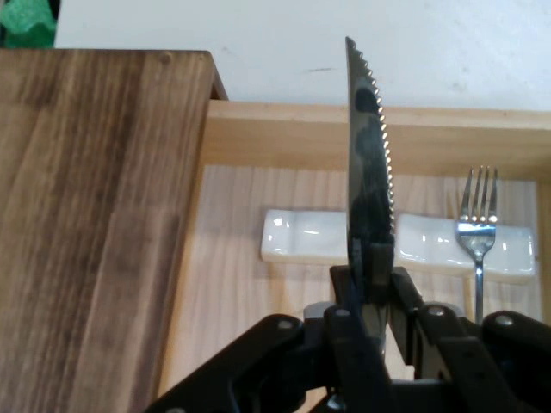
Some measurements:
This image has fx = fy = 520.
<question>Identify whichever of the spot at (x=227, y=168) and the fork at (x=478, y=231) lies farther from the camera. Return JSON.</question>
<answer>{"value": "spot at (x=227, y=168)"}</answer>
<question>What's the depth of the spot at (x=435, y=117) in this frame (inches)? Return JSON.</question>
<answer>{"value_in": 15.0}</answer>
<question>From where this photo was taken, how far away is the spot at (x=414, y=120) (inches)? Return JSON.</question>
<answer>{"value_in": 15.0}</answer>
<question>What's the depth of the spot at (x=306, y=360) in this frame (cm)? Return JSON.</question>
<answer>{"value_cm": 13.0}</answer>
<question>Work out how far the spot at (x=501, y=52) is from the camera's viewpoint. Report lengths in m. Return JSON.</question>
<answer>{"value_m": 0.516}</answer>
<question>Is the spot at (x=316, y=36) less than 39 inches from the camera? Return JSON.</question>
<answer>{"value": true}</answer>
